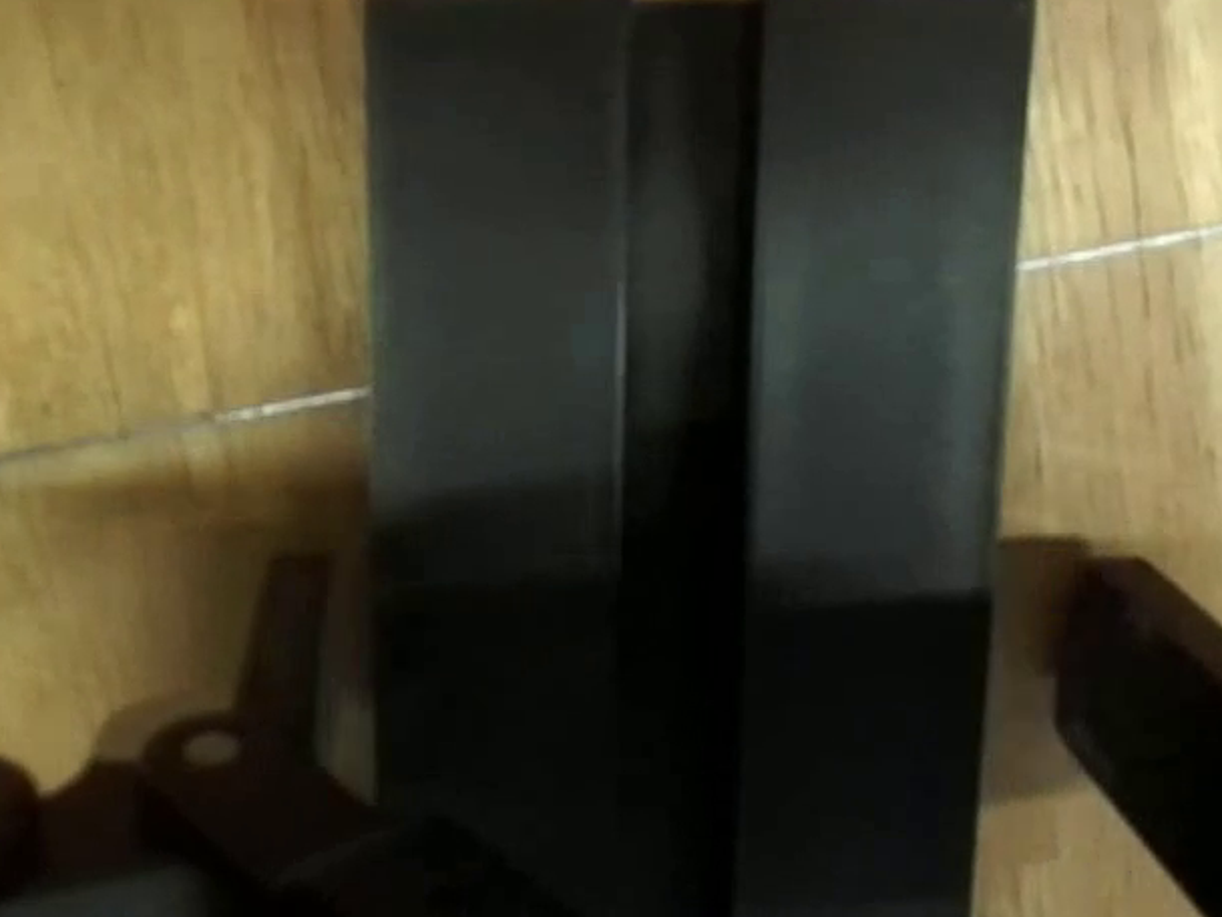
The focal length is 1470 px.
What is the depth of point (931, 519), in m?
0.141
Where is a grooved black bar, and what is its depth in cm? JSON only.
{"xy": [893, 59], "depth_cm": 13.5}
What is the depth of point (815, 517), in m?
0.142
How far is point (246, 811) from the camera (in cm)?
10.8
